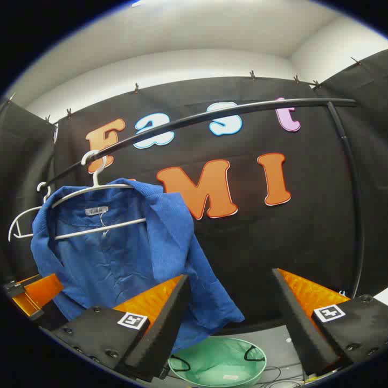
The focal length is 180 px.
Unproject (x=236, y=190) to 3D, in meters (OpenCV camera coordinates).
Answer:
(0.221, -0.018, 0.883)

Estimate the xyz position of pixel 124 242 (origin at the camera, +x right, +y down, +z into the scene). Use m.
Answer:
(-0.187, 0.138, 0.409)

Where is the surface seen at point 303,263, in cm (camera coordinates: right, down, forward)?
(65.9, 49.5, 83.1)

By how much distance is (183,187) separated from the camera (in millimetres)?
887

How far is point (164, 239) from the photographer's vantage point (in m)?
0.366

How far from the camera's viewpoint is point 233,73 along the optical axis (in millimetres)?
1017

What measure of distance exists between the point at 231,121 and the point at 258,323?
61.92 inches

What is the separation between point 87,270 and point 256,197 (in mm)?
839

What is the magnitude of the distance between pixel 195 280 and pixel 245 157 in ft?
2.504

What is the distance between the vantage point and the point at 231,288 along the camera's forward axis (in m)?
0.845

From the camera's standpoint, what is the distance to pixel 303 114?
2.874 feet

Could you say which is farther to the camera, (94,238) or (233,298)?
(233,298)

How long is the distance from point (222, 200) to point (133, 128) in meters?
0.743

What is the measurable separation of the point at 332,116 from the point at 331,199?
0.881m

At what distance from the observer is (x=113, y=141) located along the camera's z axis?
960mm

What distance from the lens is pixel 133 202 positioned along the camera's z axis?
1.398 ft

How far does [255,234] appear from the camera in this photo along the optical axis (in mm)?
859

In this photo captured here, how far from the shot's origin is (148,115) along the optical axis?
973mm

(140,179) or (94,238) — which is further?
(140,179)

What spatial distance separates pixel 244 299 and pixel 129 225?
2.930 feet

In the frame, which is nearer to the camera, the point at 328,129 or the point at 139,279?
the point at 139,279
